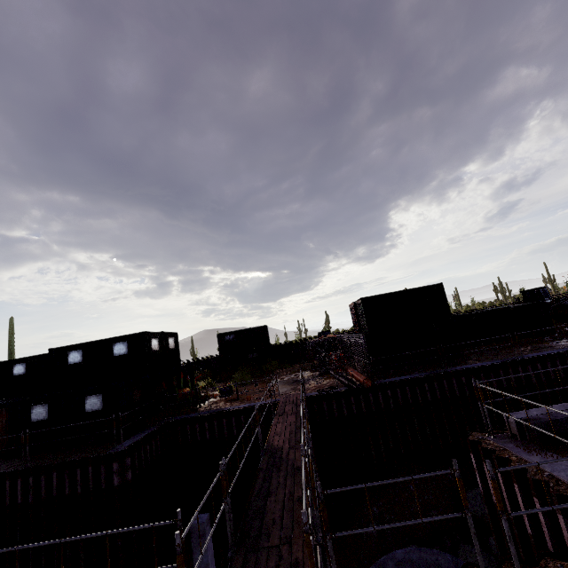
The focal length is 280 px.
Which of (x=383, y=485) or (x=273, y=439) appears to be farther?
(x=383, y=485)

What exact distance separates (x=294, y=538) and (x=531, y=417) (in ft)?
19.9

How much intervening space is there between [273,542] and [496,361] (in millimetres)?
16164

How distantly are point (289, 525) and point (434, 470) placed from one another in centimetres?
1247

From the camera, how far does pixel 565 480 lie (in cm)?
506

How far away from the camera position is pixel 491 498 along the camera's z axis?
6.93 metres

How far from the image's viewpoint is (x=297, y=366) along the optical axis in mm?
31406

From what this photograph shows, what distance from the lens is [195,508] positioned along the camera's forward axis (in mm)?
14742

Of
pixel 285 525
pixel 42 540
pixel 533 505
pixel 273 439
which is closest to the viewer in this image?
pixel 285 525

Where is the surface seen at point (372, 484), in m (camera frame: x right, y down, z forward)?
(1.15, 2.61, 3.70)

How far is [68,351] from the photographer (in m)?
17.5

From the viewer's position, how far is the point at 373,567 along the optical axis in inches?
322

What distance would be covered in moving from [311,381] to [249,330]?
15454 millimetres

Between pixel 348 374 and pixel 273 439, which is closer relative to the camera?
pixel 273 439

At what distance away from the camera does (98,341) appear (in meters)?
17.5

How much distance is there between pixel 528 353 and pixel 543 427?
1288cm

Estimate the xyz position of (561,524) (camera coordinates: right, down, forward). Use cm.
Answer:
(469, 406, 480)

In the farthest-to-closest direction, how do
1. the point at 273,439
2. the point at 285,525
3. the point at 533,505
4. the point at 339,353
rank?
the point at 339,353, the point at 273,439, the point at 533,505, the point at 285,525

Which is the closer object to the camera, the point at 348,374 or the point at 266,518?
the point at 266,518

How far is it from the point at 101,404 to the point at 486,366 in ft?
66.3

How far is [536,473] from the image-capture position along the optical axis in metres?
5.47

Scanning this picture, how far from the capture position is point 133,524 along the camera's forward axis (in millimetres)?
11438

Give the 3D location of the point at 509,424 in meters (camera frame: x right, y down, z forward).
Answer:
(5.58, 3.48, 7.02)
